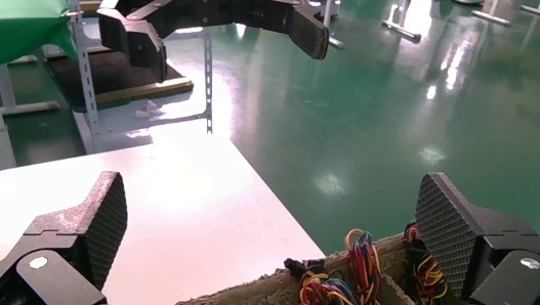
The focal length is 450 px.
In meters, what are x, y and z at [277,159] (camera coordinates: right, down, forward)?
(0.031, 0.034, 2.269)

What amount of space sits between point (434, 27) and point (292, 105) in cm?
232.0

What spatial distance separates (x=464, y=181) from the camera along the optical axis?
88.94 inches

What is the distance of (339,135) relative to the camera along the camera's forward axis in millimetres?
2512

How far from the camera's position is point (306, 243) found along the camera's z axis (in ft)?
2.859

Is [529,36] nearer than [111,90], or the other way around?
[111,90]

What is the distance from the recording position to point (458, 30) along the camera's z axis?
4.316m

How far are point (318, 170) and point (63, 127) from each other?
4.291 feet

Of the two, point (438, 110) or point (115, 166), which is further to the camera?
point (438, 110)

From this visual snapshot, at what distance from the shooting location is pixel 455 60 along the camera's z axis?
362.1cm

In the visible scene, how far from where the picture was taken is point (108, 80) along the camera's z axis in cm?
183.0

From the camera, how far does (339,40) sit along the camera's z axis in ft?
12.604

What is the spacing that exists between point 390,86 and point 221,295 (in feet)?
9.559

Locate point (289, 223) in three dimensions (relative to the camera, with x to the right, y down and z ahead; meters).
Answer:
(0.038, 0.145, 0.913)

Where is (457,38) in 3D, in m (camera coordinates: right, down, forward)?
(1.673, -1.025, 4.120)

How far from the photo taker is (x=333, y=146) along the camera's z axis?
2.411 meters

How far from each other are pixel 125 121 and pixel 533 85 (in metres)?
2.984

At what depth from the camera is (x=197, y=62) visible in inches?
124.75

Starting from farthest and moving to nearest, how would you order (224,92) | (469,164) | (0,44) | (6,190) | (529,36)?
(529,36), (224,92), (469,164), (0,44), (6,190)

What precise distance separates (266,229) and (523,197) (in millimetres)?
1787

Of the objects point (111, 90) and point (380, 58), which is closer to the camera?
point (111, 90)

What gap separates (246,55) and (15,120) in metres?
1.724

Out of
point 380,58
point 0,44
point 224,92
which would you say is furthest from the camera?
point 380,58
